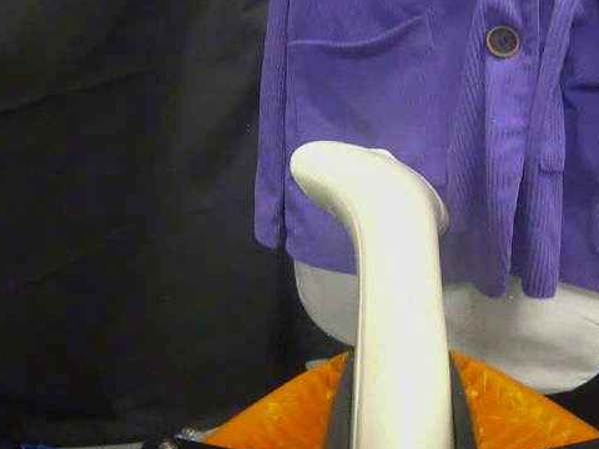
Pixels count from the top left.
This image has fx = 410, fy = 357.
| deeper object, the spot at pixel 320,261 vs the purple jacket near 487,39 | the spot at pixel 320,261 |
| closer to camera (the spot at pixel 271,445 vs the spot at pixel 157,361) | the spot at pixel 271,445 |
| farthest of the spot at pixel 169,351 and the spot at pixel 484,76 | the spot at pixel 169,351 |
